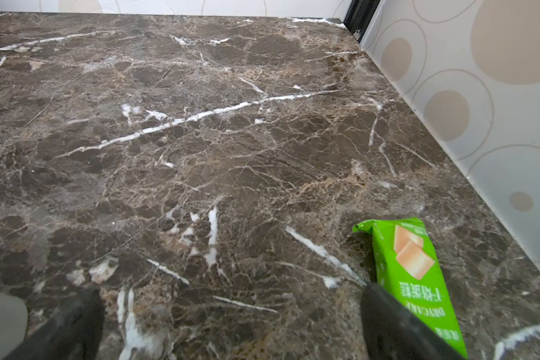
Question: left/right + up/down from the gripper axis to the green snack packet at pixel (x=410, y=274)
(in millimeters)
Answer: Right by 105 millimeters; down by 44 millimeters.

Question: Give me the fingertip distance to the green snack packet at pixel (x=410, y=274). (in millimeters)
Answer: 124 millimeters.

